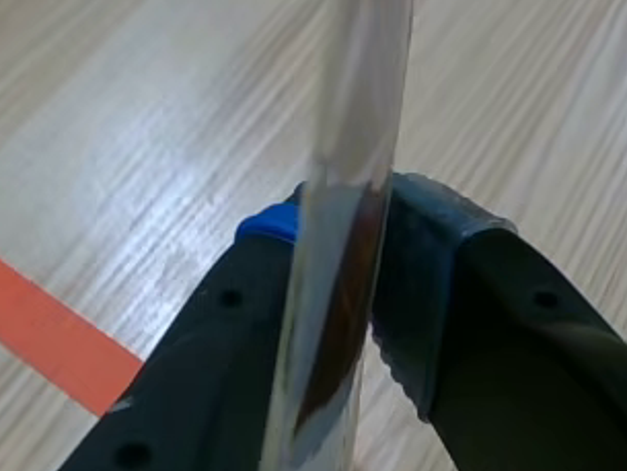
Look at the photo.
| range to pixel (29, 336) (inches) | 10.0 |
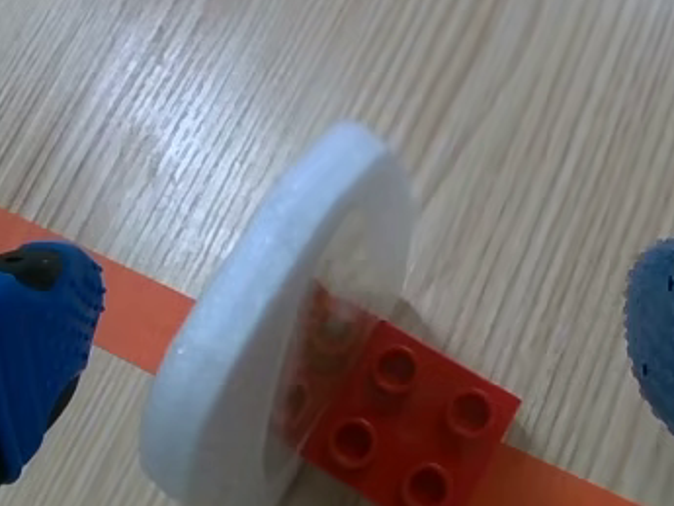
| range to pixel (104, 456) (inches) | 7.2 |
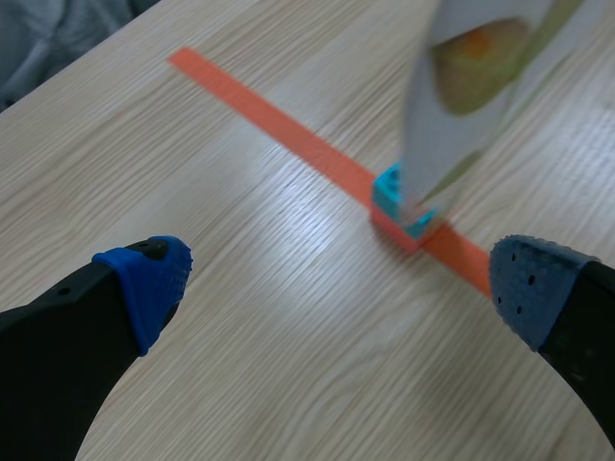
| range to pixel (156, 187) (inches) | 9.9 |
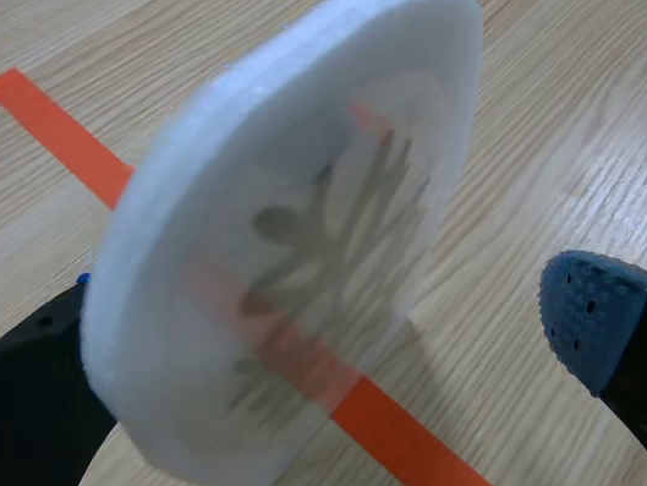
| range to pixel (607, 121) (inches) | 9.7 |
